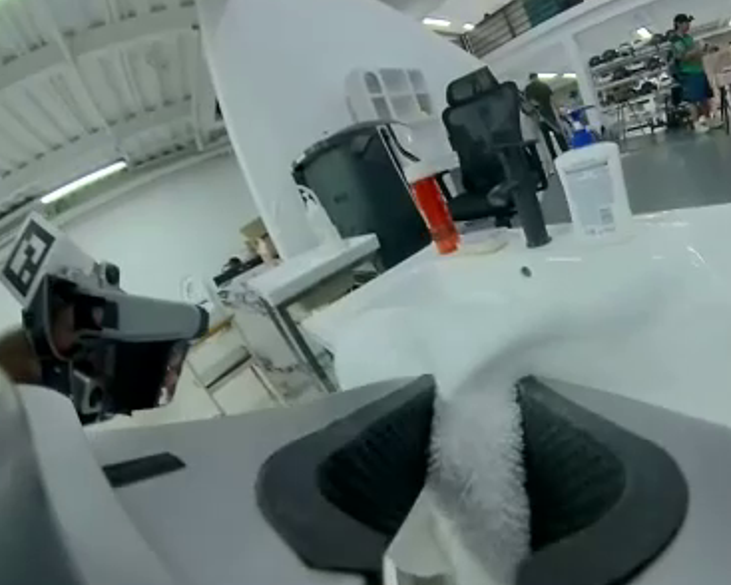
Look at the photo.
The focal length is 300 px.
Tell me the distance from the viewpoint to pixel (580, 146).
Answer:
Close to 0.29 m.
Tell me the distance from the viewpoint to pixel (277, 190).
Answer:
Close to 1.87 m.
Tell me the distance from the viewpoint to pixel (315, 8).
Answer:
Close to 2.49 m.
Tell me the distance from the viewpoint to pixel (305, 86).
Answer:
Close to 2.54 m.
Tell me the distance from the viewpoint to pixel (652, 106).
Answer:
Close to 2.73 m.
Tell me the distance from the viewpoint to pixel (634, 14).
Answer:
Close to 2.18 m.
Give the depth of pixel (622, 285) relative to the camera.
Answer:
0.21 m.
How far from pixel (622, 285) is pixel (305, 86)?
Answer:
It's about 3.13 m.
